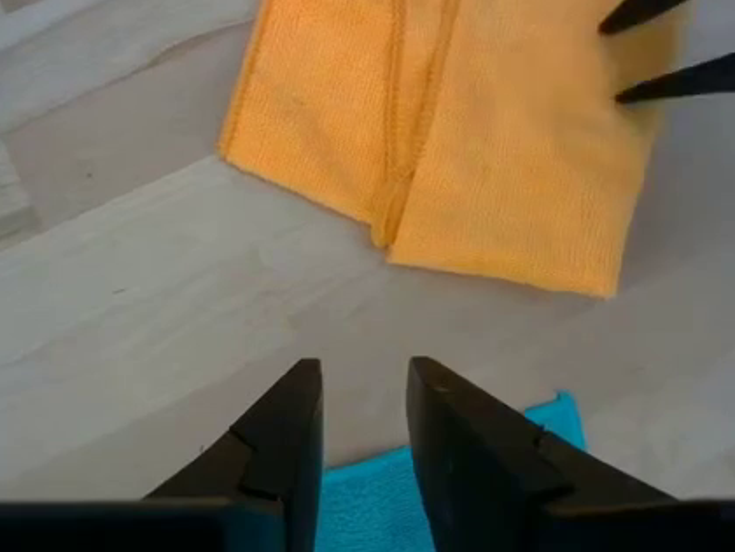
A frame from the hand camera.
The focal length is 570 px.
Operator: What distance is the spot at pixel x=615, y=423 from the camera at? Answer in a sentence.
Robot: The distance between the lens and the spot at pixel x=615, y=423 is 28.4 cm.
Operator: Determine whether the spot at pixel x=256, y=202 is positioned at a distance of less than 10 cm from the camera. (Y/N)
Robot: N
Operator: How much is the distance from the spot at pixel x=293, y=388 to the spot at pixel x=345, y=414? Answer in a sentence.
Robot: The distance separating the spot at pixel x=293, y=388 and the spot at pixel x=345, y=414 is roughly 17.9 cm.
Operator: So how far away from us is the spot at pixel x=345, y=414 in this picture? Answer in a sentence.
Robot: The camera sees the spot at pixel x=345, y=414 at a depth of 26.1 cm.
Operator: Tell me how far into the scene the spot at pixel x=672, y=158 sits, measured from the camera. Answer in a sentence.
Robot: The spot at pixel x=672, y=158 lies at roughly 29.1 cm from the camera.
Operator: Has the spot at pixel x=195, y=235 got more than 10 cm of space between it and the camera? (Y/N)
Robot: Y
